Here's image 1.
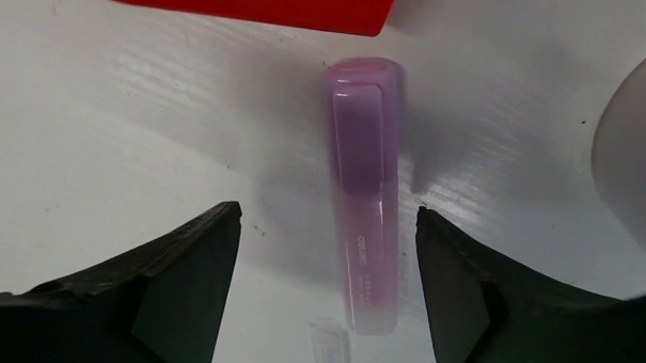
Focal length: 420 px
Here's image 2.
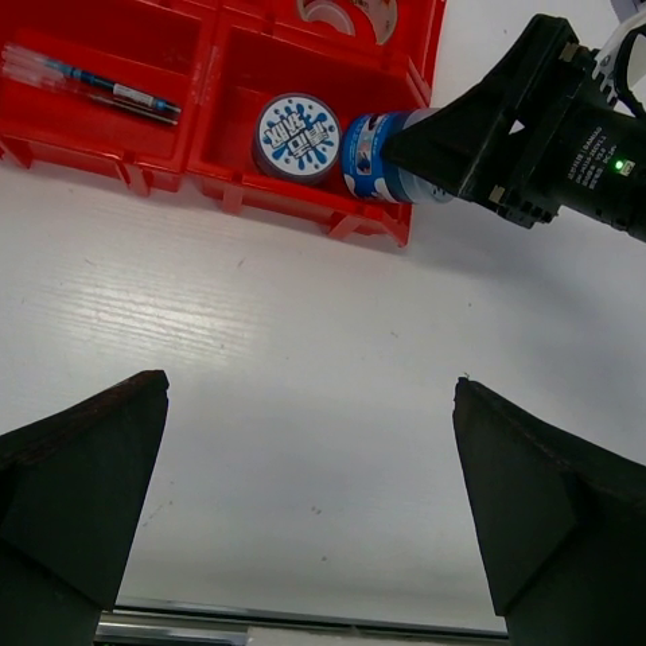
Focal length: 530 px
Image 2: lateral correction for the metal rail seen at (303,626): left
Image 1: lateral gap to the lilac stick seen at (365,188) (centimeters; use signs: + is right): +1.5
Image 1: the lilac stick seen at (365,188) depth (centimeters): 15.1
